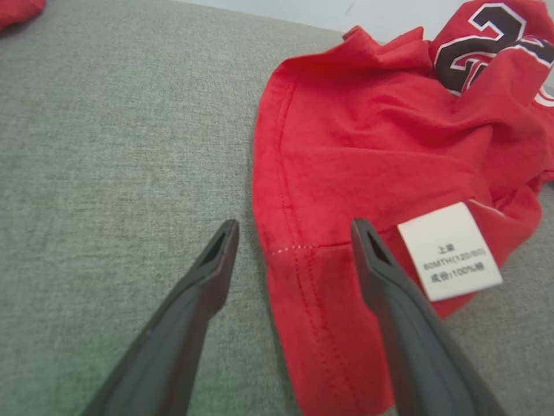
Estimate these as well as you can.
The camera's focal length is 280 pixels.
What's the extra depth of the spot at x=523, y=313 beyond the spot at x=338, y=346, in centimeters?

2.9

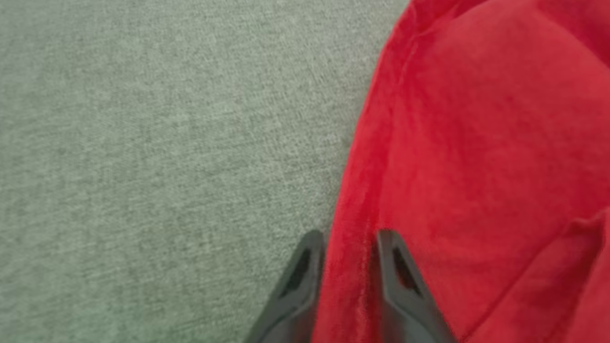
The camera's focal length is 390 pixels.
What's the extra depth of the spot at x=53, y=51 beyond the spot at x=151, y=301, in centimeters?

5.7

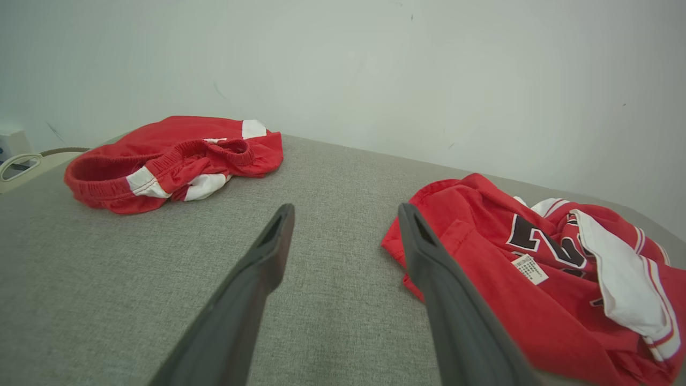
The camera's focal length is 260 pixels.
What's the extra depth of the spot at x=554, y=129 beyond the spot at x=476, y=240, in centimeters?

38.1

